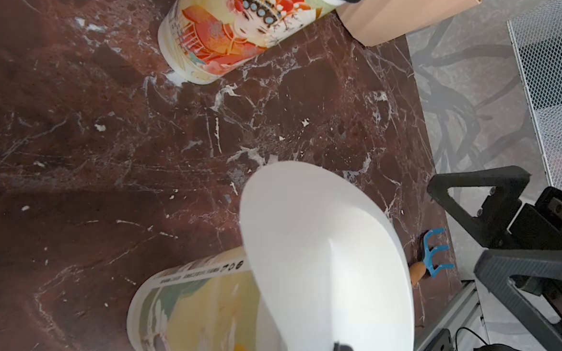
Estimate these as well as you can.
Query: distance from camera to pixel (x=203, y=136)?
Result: It's roughly 30.2 cm from the lens.
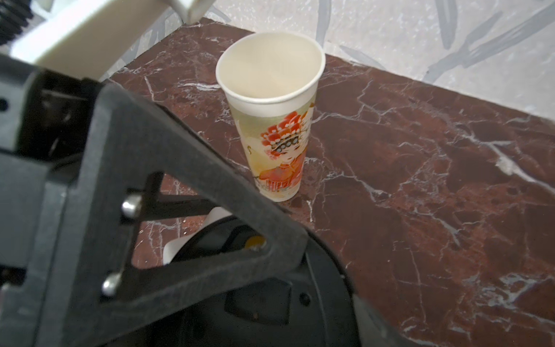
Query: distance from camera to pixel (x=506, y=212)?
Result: It's roughly 30.8 cm from the lens.
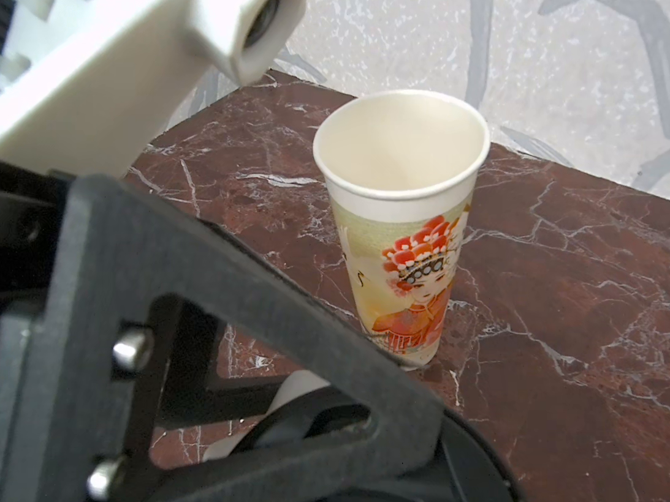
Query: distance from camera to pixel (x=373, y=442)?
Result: It's roughly 8.4 cm from the lens.
